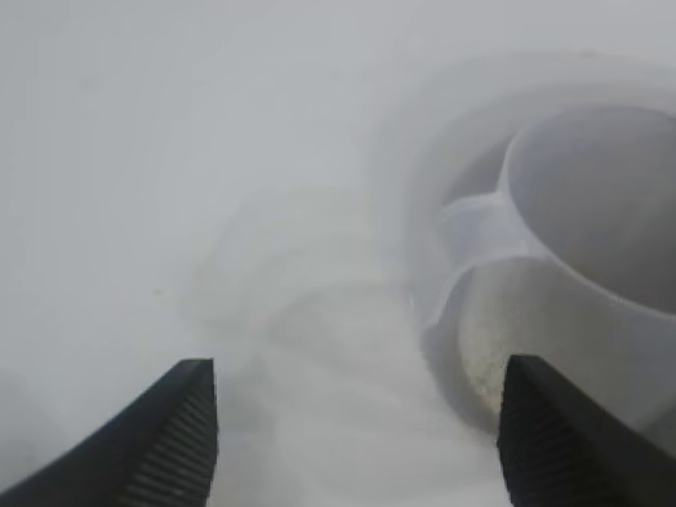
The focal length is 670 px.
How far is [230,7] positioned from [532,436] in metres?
0.285

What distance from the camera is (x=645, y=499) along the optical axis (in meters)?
0.073

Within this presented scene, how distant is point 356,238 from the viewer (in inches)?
9.54

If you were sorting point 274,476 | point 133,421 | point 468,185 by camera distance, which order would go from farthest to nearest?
point 468,185 → point 274,476 → point 133,421

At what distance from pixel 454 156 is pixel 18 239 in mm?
166

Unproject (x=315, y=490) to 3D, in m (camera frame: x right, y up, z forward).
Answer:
(-0.006, -0.064, 0.182)

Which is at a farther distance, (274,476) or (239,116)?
(239,116)

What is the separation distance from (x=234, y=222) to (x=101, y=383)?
73 mm

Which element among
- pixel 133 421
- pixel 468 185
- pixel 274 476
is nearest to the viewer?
pixel 133 421

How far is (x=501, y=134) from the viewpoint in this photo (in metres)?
0.286

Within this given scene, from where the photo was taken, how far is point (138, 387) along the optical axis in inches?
7.81

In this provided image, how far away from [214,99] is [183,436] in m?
0.207

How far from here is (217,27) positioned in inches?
12.61

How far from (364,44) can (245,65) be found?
60 millimetres

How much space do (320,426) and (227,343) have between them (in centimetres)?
4.0

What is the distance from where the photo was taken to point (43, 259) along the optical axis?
0.740ft

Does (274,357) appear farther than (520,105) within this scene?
No

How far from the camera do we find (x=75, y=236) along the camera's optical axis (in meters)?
0.233

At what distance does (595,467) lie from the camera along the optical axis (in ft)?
0.267

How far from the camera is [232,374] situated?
20.3 centimetres

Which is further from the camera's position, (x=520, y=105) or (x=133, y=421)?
(x=520, y=105)

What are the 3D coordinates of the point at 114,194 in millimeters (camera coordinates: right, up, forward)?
(-81, 22, 247)

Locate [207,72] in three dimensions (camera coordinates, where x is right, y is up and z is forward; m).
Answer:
(-0.058, 0.080, 0.297)
